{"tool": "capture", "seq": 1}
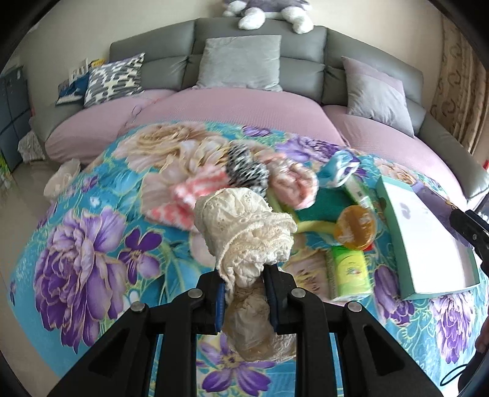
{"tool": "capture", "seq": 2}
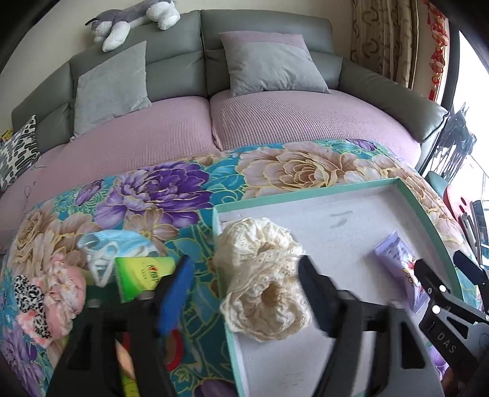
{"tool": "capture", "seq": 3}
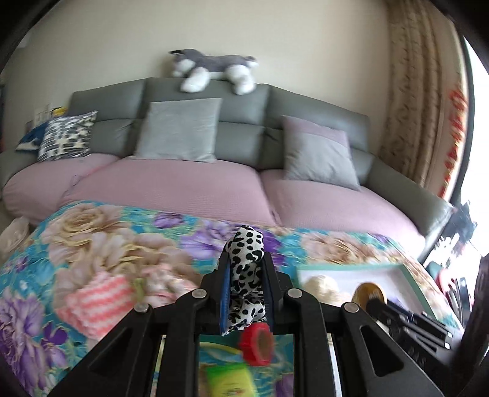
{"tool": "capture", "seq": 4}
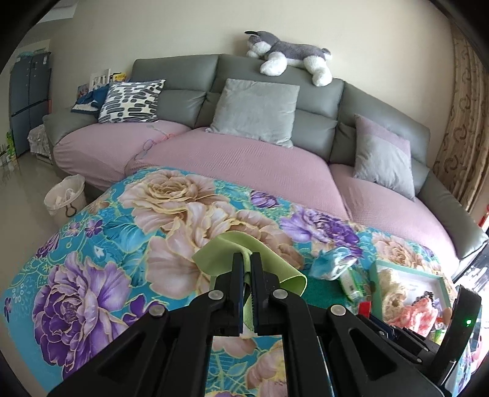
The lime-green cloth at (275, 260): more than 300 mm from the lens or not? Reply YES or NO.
NO
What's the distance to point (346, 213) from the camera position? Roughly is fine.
Looking through the camera, point (346, 213) is about 540 mm away.
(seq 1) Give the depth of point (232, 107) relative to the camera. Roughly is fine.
The estimated depth of point (232, 107) from the camera is 531 mm.
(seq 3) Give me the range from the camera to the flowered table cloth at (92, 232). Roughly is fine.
The camera sees the flowered table cloth at (92, 232) at a depth of 299 mm.
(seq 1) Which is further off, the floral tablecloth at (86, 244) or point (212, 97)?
Between the floral tablecloth at (86, 244) and point (212, 97), the more distant from the lens is point (212, 97).
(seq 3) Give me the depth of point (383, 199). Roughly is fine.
Along the camera's viewing axis, point (383, 199) is 806 mm out.
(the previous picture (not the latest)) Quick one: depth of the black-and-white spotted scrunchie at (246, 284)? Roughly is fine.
Measured from the camera, the black-and-white spotted scrunchie at (246, 284) is 111 mm away.
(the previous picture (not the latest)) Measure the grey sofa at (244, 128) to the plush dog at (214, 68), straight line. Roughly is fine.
The segment joining the grey sofa at (244, 128) and the plush dog at (214, 68) has a length of 450 mm.
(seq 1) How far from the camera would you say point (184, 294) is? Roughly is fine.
The distance from the camera to point (184, 294) is 76 mm.
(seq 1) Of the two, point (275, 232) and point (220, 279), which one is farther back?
Of point (275, 232) and point (220, 279), the more distant from the viewpoint is point (275, 232).
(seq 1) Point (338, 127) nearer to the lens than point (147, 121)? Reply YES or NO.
NO
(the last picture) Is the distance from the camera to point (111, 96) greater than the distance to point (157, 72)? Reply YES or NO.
NO
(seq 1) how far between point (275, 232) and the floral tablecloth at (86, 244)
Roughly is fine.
As the crow flies, point (275, 232) to the floral tablecloth at (86, 244) is 252 mm.
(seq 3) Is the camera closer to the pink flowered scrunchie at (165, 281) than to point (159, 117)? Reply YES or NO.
YES
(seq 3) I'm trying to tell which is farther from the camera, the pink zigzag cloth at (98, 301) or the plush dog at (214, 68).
Between the pink zigzag cloth at (98, 301) and the plush dog at (214, 68), the more distant from the lens is the plush dog.
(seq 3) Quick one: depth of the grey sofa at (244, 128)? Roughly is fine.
In camera coordinates, the grey sofa at (244, 128) has a depth of 954 mm.
